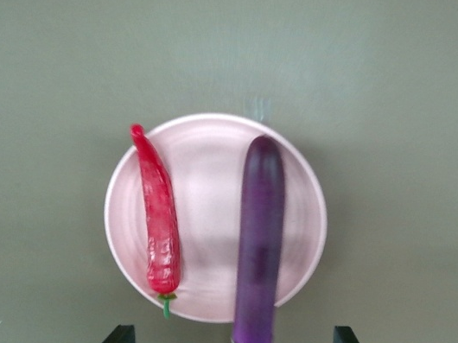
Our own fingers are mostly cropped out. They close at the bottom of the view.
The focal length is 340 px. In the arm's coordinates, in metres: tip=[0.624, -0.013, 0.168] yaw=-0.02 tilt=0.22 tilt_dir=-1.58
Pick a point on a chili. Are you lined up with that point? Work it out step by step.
Chili: pixel (160, 225)
Where the gripper would land: (244, 231)
Gap right in the image ≈ -0.079 m
Gap up in the image ≈ -0.001 m
Image right, in the arm's axes = (cos(yaw), sin(yaw)) = (cos(-0.02), sin(-0.02)) = (1.000, -0.020)
Image up, in the arm's axes = (-sin(yaw), cos(yaw)) = (0.020, 1.000)
Move = gap right × image right + gap up × image up = -0.079 × (1.000, -0.020) + (-0.001) × (0.020, 1.000) = (-0.079, 0.001) m
Goal = tip + move = (0.624, -0.013) + (-0.079, 0.001) = (0.545, -0.012) m
Distance to move = √((-0.079)² + 0.001²) = 0.079 m
Lined up (within 0.02 m)? 0.079 ≥ 0.02, so no
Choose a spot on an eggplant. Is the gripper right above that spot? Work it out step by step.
Eggplant: pixel (258, 245)
Where the gripper would land: (244, 231)
Gap right in the image ≈ 0.012 m
Gap up in the image ≈ -0.012 m
Image right, in the arm's axes = (cos(yaw), sin(yaw)) = (cos(-0.02), sin(-0.02)) = (1.000, -0.020)
Image up, in the arm's axes = (-sin(yaw), cos(yaw)) = (0.020, 1.000)
Move = gap right × image right + gap up × image up = 0.012 × (1.000, -0.020) + (-0.012) × (0.020, 1.000) = (0.012, -0.012) m
Goal = tip + move = (0.624, -0.013) + (0.012, -0.012) = (0.636, -0.025) m
Distance to move = √(0.012² + (-0.012)²) = 0.017 m
Lined up (within 0.02 m)? 0.017 < 0.02, so yes
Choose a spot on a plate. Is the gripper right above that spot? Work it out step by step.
Plate: pixel (207, 181)
Where the gripper would land: (244, 231)
Gap right in the image ≈ -0.036 m
Gap up in the image ≈ 0.035 m
Image right, in the arm's axes = (cos(yaw), sin(yaw)) = (cos(-0.02), sin(-0.02)) = (1.000, -0.020)
Image up, in the arm's axes = (-sin(yaw), cos(yaw)) = (0.020, 1.000)
Move = gap right × image right + gap up × image up = -0.036 × (1.000, -0.020) + 0.035 × (0.020, 1.000) = (-0.035, 0.036) m
Goal = tip + move = (0.624, -0.013) + (-0.035, 0.036) = (0.589, 0.023) m
Distance to move = √((-0.035)² + 0.036²) = 0.050 m
Lined up (within 0.02 m)? 0.050 ≥ 0.02, so no
